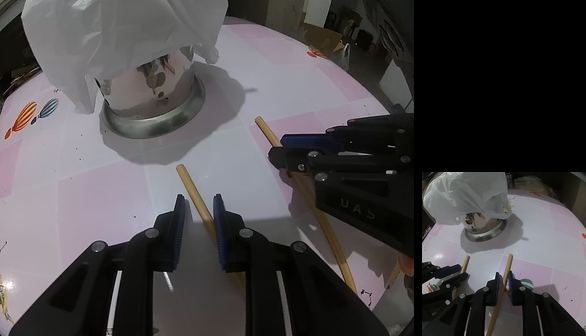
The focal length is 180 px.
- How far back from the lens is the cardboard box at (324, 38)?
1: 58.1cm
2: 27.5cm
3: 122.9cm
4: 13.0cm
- 1
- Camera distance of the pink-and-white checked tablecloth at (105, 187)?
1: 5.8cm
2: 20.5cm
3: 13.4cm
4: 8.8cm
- 3
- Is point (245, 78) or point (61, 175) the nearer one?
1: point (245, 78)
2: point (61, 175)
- 2
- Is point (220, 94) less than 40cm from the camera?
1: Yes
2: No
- 1
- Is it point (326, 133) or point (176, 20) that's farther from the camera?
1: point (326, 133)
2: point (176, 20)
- 1
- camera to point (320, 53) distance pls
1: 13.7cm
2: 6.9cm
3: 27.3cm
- 3
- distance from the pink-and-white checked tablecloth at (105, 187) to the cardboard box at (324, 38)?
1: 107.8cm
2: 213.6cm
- 1
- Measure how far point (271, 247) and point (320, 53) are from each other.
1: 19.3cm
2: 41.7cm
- 2
